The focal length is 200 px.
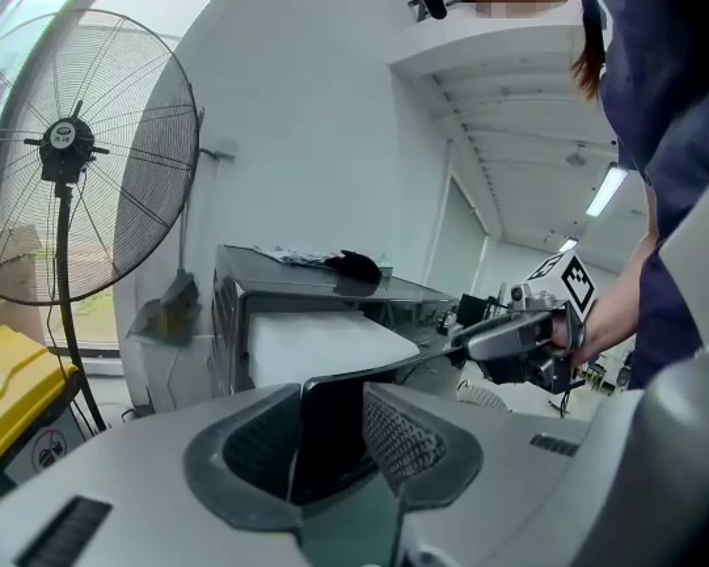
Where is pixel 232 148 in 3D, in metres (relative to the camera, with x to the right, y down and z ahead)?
(-0.498, -0.578, 0.648)

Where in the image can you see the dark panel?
[330, 435]

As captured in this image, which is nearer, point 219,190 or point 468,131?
point 219,190

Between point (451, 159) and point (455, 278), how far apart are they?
2.051 metres

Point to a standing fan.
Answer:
[64,153]

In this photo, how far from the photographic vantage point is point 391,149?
1.353m

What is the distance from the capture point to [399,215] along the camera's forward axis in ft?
5.310

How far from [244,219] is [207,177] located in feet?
0.782

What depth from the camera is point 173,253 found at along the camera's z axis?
586mm

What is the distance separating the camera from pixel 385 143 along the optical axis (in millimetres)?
1293

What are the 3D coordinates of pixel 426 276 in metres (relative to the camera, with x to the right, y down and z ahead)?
(0.820, -0.076, 2.220)

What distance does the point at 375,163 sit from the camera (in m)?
1.270

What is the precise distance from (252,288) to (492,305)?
4131 mm

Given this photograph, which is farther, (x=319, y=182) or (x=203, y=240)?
(x=319, y=182)

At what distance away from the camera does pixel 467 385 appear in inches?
54.86

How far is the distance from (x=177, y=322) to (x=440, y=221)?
2439 millimetres

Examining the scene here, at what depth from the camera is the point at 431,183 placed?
75.69 inches

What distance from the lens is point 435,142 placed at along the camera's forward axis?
181.7cm

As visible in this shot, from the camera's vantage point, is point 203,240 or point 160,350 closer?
point 160,350
